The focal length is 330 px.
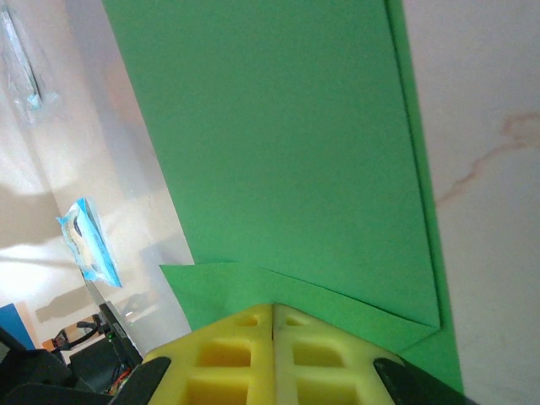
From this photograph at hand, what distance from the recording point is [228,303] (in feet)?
0.373

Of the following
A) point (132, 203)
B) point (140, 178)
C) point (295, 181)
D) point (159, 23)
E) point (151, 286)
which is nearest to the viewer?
point (295, 181)

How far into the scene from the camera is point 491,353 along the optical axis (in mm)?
49

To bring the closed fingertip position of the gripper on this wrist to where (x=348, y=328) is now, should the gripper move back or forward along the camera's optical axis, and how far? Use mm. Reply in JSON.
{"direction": "back", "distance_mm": 20}

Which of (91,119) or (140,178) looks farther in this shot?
(91,119)

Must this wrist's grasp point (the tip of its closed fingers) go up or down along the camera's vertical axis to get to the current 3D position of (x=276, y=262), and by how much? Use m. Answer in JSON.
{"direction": "up", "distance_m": 0.018}

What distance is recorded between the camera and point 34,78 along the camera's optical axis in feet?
1.019

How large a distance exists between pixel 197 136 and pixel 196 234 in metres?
0.039

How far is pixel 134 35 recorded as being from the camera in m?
0.108

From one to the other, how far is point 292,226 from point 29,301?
30.11 inches

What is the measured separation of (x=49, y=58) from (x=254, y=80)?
236mm

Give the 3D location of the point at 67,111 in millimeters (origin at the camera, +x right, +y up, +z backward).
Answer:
(-147, 67, -242)

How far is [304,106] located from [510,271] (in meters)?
0.041

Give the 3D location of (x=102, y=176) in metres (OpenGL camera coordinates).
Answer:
(-0.111, 0.017, -0.221)

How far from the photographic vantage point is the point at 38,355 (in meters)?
0.134

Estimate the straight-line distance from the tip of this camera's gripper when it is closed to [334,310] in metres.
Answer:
0.026

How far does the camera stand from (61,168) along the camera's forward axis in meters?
0.386

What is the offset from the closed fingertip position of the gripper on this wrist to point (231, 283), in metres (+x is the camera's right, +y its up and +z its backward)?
(-0.013, 0.007, -0.014)

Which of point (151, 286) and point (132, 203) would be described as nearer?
point (132, 203)

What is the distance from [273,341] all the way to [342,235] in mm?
27

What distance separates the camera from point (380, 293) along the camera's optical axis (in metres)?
0.061

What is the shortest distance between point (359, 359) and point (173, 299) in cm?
14.3

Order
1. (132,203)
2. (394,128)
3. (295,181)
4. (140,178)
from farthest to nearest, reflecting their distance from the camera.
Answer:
(132,203)
(140,178)
(295,181)
(394,128)

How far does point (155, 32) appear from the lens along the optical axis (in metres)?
0.097

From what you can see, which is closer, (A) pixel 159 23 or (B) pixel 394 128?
(B) pixel 394 128

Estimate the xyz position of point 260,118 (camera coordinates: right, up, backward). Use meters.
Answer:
(-0.002, 0.018, -0.073)

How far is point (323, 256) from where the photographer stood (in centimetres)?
7.1
